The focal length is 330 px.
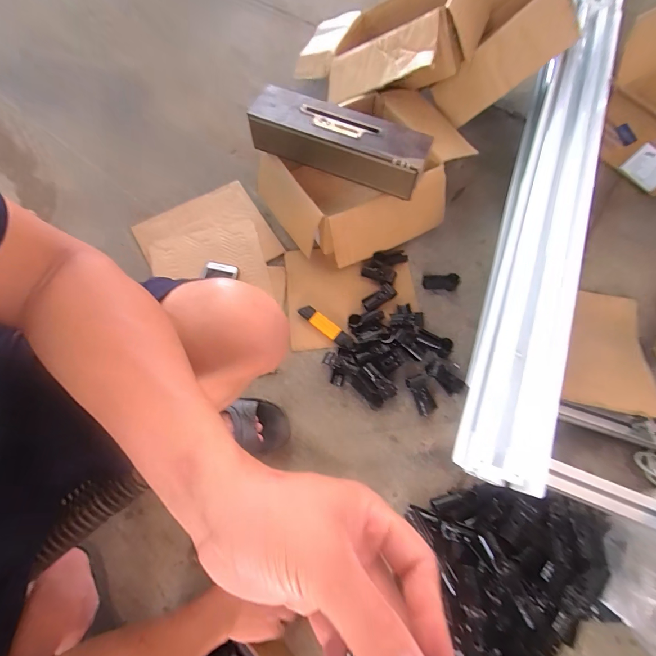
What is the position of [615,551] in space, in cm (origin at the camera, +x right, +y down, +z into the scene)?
(49.5, 38.5, 57.2)

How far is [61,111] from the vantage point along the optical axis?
120.9 cm

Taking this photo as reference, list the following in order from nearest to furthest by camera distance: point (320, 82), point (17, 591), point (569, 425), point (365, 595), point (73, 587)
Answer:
point (365, 595)
point (17, 591)
point (73, 587)
point (569, 425)
point (320, 82)

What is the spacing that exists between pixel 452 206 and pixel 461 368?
18.37 inches

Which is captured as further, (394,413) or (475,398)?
(394,413)

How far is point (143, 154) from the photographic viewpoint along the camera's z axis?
1.091m

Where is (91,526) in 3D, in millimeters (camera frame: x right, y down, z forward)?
(-311, 262, 437)

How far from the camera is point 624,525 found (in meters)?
0.568

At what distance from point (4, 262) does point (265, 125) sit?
627 mm

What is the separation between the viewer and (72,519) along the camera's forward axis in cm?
42.7

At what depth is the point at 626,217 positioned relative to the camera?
0.988 metres

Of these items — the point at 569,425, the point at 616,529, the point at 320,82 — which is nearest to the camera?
the point at 616,529

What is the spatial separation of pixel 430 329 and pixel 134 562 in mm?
719

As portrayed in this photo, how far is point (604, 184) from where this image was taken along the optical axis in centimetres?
103.5

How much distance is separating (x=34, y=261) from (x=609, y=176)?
4.613 ft

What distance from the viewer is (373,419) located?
2.239ft

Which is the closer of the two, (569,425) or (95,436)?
(95,436)

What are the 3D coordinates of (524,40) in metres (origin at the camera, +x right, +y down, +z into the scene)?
(0.478, -0.700, 0.810)

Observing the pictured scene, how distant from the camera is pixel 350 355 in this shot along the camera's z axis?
719 millimetres

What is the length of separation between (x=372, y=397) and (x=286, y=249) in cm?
41.7

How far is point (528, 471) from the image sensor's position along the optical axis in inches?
18.34

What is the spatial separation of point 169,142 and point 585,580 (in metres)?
1.483
